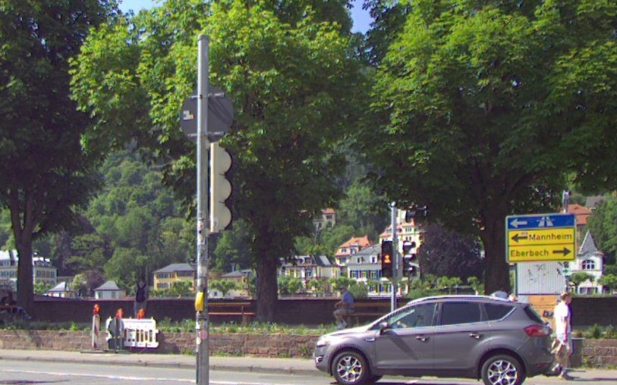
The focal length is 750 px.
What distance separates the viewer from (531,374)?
1362 centimetres

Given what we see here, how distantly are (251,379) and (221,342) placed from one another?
26.3 ft

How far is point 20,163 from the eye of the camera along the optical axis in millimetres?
29472

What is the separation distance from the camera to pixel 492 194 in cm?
2590

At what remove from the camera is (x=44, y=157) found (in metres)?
29.1

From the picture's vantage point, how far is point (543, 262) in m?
19.7

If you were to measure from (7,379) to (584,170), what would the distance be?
2029cm

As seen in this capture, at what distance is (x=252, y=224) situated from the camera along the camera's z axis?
83.8 ft

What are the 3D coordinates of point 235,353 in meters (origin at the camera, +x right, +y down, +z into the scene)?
(-1.96, 4.19, 20.03)

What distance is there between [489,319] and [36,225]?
23.9 m

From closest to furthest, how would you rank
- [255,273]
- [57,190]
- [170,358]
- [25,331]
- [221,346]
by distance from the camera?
[170,358] → [221,346] → [25,331] → [255,273] → [57,190]

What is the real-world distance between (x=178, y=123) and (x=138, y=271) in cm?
2110

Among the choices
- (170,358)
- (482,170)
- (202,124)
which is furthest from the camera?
(482,170)

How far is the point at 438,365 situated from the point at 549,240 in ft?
21.3

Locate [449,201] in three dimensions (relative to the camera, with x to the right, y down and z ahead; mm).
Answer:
(4183, 336, 24331)

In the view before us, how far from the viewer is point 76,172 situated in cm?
3365

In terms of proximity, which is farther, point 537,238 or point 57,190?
point 57,190

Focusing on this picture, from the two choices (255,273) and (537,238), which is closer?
(537,238)

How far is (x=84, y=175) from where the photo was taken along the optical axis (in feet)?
107

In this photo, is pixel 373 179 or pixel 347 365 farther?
pixel 373 179

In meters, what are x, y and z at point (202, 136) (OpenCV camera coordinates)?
(-1.12, -0.57, 7.88)

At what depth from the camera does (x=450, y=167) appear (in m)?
27.7

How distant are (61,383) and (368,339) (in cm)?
585
